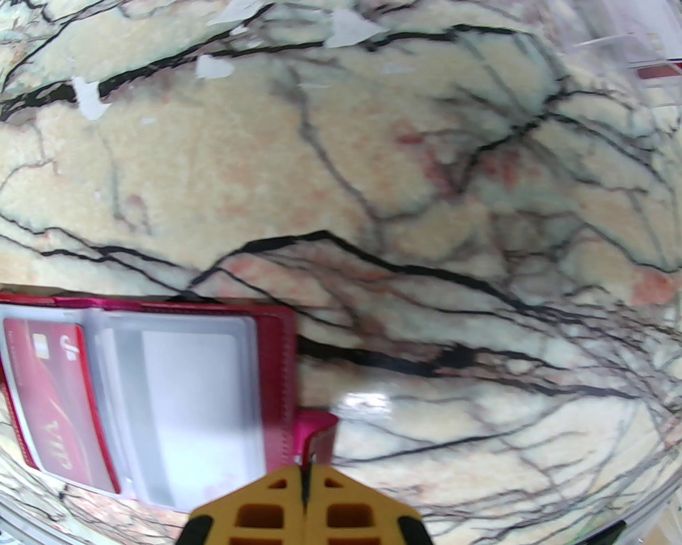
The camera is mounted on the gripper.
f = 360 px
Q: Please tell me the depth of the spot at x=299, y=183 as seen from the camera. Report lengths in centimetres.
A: The camera is 12.1 centimetres from the spot at x=299, y=183.
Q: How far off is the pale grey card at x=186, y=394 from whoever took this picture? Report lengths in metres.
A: The camera is 0.119 metres from the pale grey card at x=186, y=394.
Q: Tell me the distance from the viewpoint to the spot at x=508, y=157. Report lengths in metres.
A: It's about 0.120 metres away.
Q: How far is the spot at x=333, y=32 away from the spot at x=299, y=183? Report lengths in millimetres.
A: Approximately 64 millimetres.
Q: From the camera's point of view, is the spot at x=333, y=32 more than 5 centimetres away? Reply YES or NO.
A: YES.
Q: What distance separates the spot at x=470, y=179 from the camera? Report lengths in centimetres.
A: Its depth is about 12.1 centimetres.
